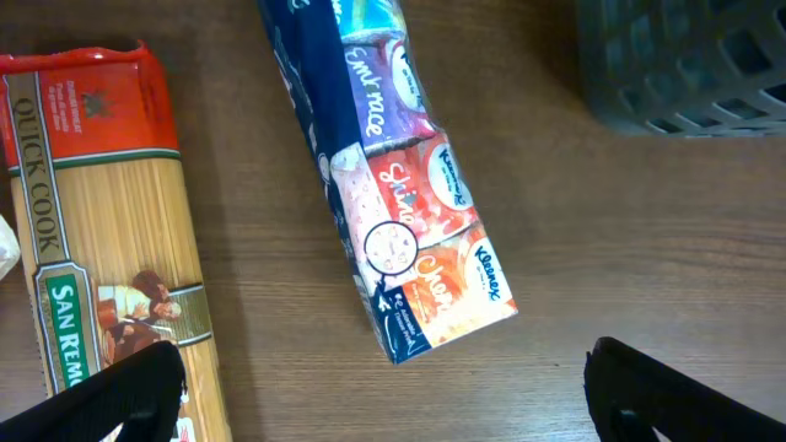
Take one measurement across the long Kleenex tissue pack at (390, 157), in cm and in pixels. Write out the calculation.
Actual span ≈ 6.9 cm
Edges: (323, 184), (446, 136)
Span in pixels = √((446 − 323)² + (184 − 136)²) = 132 px
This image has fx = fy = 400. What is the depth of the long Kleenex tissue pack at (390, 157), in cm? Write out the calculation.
Distance = focal length × actual span ÷ span in pixels = 400 × 6.9 ÷ 132 = 20.9 cm
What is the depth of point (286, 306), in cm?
24.9
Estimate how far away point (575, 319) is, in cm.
27.7
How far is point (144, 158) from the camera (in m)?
0.212
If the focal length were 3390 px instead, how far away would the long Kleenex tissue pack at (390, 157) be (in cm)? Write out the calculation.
Distance = focal length × actual span ÷ span in pixels = 3390 × 6.9 ÷ 132 = 177.2 cm
